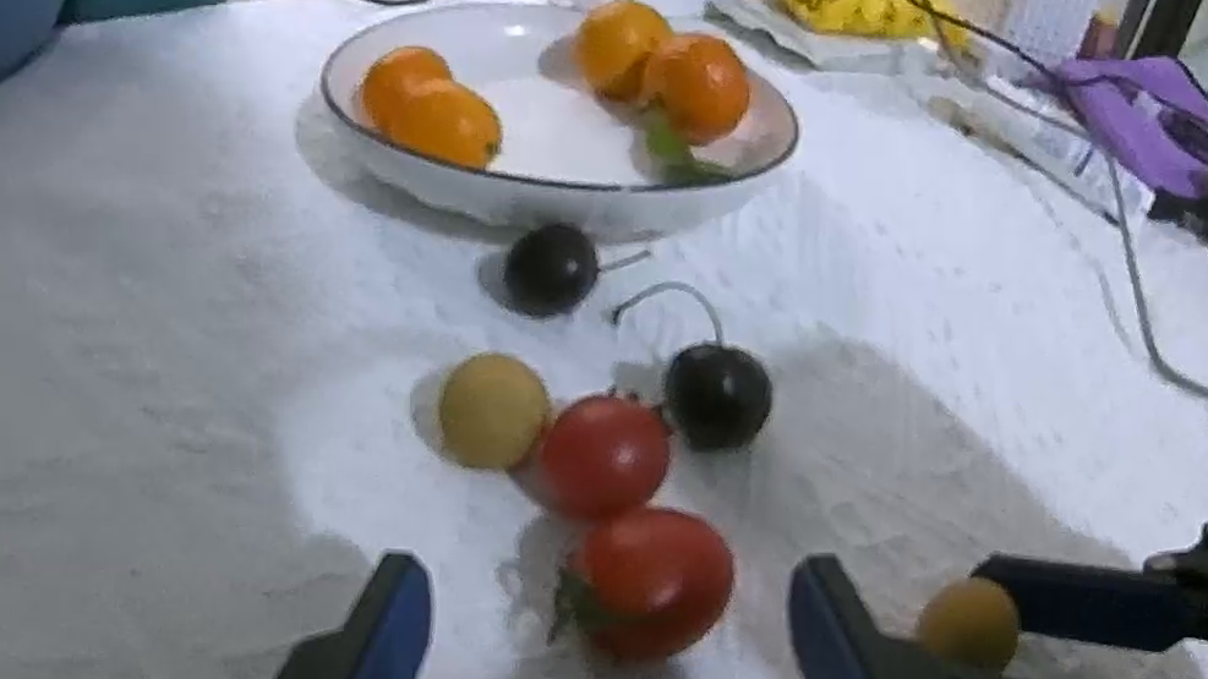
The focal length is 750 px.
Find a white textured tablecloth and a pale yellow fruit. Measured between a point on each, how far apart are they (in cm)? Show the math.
White textured tablecloth: at (58, 388), depth: about 15.9 cm
Pale yellow fruit: at (492, 410), depth: about 16.1 cm
Offset in the image plane: about 11.9 cm
Depth offset = 16.1 - 15.9 = 0.2 cm
Distance = sqrt(offset in the image plane^2 + depth offset^2) = sqrt(11.9^2 + 0.2^2) = 11.9 cm
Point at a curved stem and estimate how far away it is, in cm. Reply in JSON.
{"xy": [687, 289], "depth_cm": 23.1}
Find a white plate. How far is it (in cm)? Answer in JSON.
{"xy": [365, 144], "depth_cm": 21.0}
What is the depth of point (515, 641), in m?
0.143
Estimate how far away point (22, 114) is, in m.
0.251
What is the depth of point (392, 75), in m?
0.240
